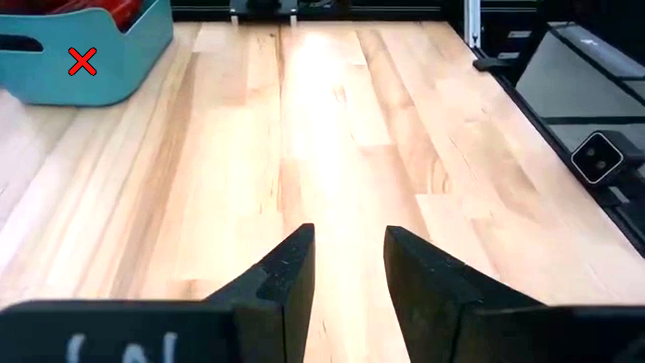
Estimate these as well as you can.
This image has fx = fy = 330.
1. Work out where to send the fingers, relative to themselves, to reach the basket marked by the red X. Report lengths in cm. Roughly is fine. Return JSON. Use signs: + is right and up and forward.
{"right_cm": -28, "up_cm": 6, "forward_cm": 29}
